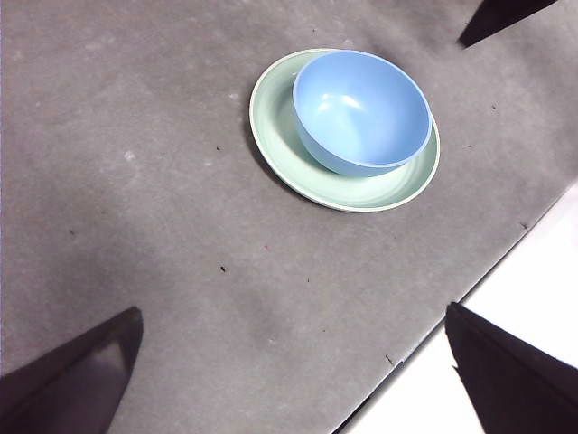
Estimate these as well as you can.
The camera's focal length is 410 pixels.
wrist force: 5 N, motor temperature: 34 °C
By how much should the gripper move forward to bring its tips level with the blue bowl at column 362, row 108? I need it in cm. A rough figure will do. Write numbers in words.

thirty-five centimetres

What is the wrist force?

The wrist force is 5 N.

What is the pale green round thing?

It is a plate.

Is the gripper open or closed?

The gripper is open.

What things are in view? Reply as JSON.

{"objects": ["blue bowl", "pale green plate", "grey surface", "white area", "dark gripper fingers", "dark object at the top right"]}

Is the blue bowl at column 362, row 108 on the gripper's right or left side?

right

